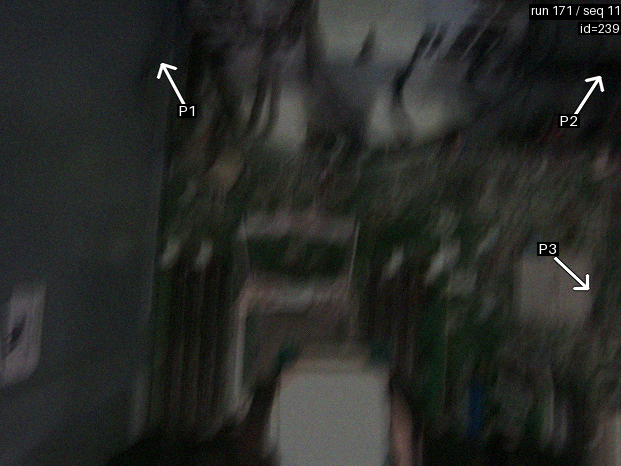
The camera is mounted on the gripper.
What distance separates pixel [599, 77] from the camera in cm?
Approx. 19.4 cm
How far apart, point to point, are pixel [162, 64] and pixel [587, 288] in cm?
Approx. 29.6 cm
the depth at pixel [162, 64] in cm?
Approx. 23.6 cm
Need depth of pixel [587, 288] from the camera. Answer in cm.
Approx. 23.3 cm
